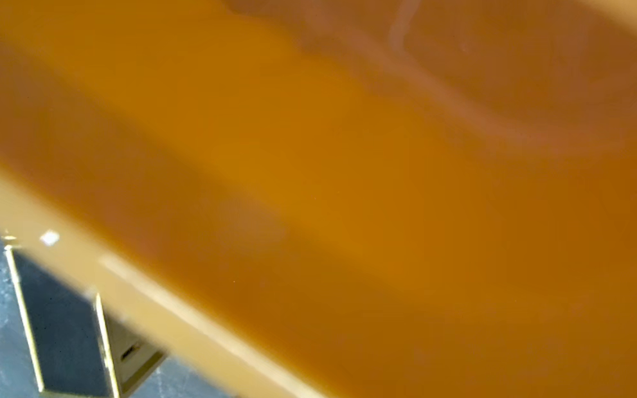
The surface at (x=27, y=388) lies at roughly 17.1 cm from the camera.
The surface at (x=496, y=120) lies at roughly 8.0 cm from the camera.
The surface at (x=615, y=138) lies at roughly 7.2 cm from the camera.
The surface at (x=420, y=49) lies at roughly 8.3 cm from the camera.
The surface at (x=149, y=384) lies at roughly 15.0 cm from the camera.
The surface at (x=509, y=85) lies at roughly 7.8 cm from the camera.
